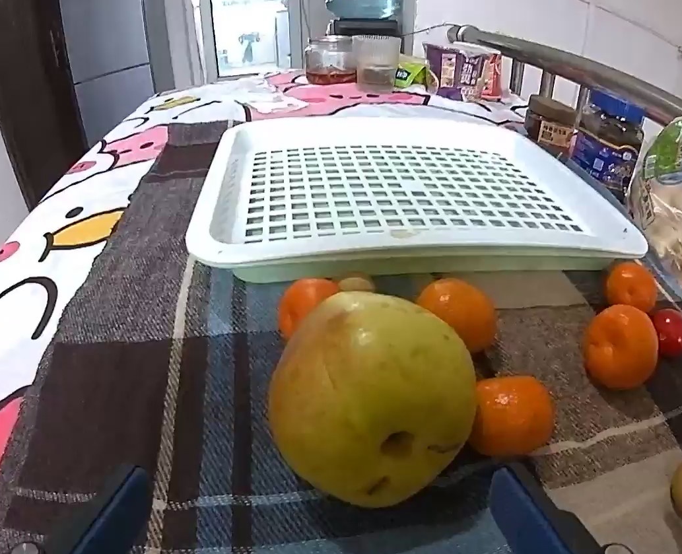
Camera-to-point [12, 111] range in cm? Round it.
136 cm

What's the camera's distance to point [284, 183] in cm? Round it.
33 cm

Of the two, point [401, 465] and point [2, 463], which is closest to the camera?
Point [401, 465]

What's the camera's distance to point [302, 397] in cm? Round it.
11 cm

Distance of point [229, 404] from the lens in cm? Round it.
17 cm

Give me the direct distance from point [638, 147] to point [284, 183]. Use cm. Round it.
37 cm

